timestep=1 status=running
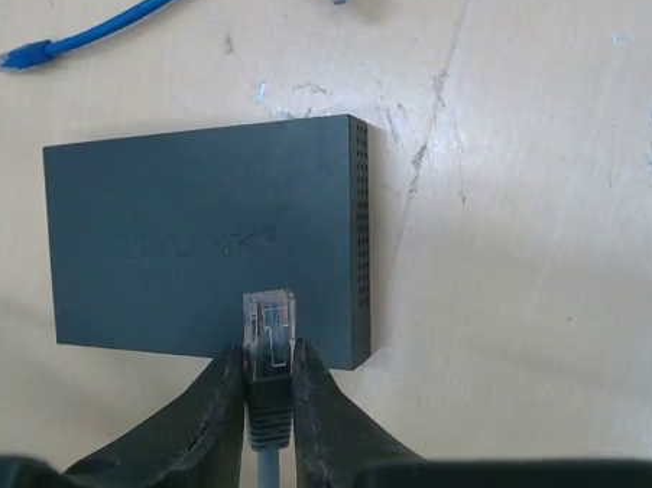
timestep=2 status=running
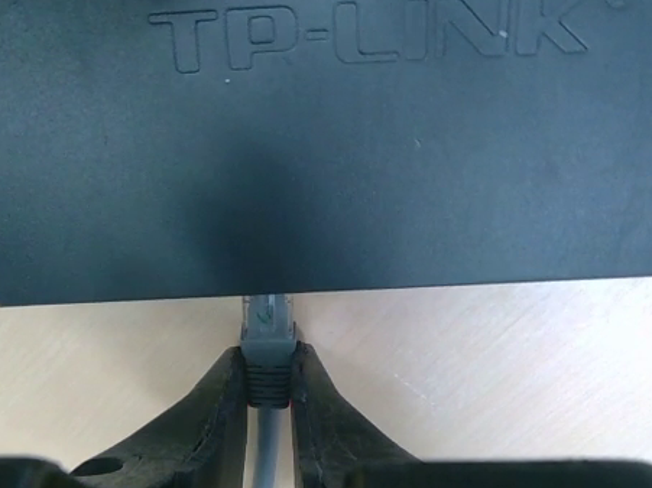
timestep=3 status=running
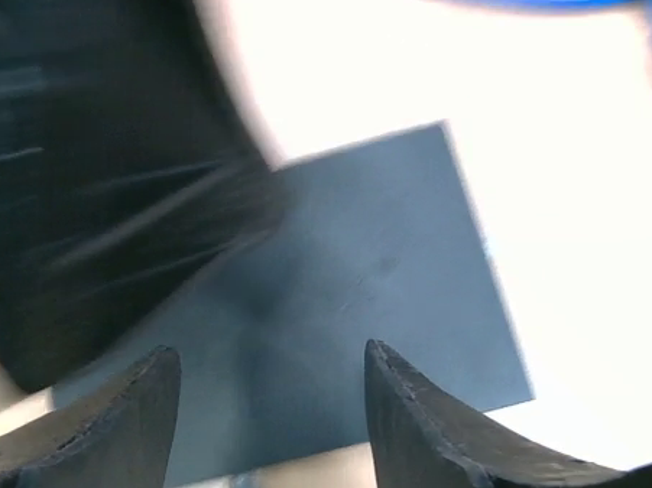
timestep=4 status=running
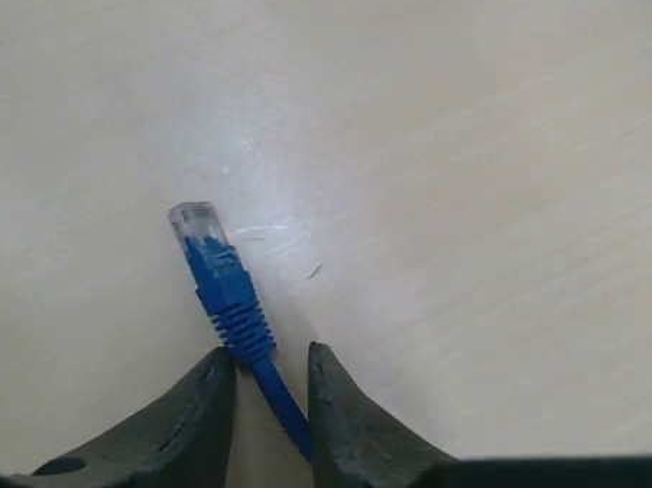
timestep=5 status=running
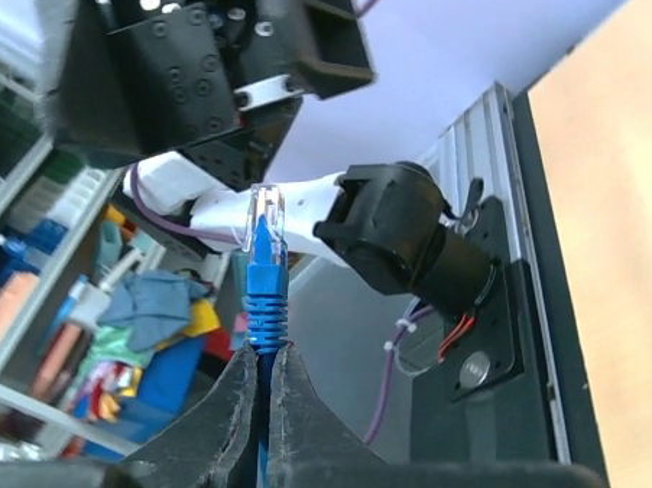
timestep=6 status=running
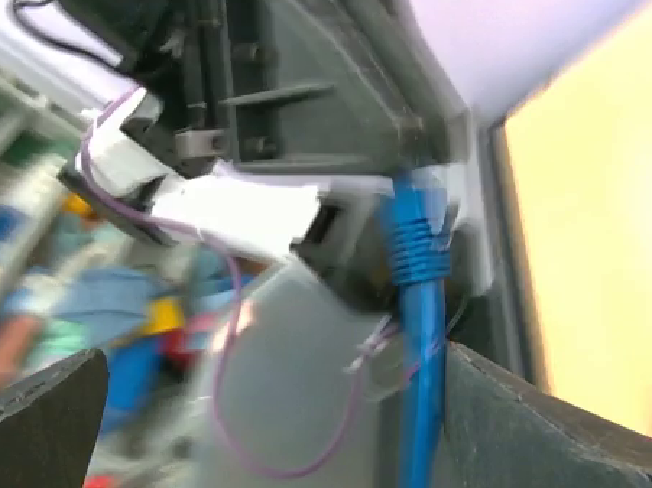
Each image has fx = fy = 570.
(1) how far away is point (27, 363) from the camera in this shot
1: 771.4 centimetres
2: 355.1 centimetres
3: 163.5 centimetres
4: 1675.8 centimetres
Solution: 3
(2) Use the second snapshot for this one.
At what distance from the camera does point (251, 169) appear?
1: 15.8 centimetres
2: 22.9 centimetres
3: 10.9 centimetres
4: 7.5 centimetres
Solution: 3
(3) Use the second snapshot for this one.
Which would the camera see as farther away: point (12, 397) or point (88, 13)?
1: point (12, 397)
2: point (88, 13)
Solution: 1
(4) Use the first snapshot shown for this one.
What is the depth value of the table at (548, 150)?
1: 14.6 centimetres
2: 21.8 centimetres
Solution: 2
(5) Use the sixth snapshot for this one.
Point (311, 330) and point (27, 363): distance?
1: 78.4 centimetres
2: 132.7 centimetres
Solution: 2
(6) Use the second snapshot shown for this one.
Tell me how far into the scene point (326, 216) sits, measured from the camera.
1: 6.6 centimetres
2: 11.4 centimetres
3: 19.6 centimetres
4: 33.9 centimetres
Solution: 2
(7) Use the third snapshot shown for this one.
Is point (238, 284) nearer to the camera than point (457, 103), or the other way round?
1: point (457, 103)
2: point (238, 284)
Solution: 2
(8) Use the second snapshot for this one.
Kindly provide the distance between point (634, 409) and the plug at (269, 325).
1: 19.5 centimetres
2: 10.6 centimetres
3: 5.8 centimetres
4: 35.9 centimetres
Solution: 2
